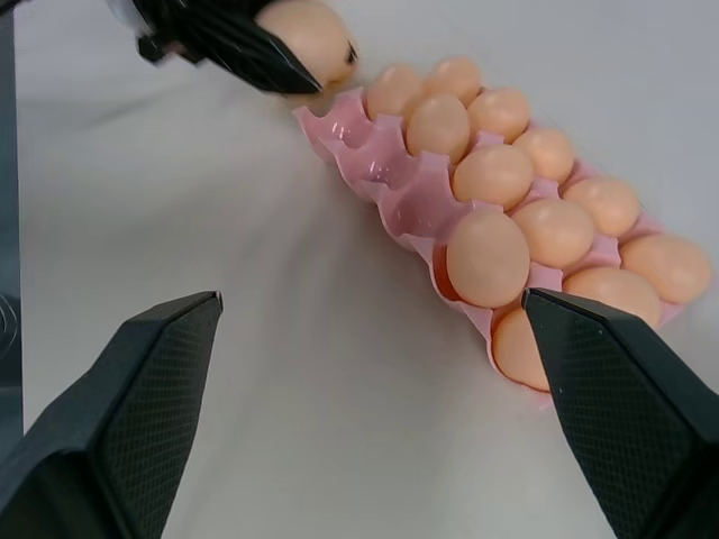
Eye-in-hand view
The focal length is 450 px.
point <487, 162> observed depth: 254 mm
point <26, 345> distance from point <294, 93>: 187 mm
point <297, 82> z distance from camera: 214 mm
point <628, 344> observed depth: 69 mm
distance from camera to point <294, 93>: 220 mm
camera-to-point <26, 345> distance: 224 mm
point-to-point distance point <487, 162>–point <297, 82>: 115 mm
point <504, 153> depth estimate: 255 mm
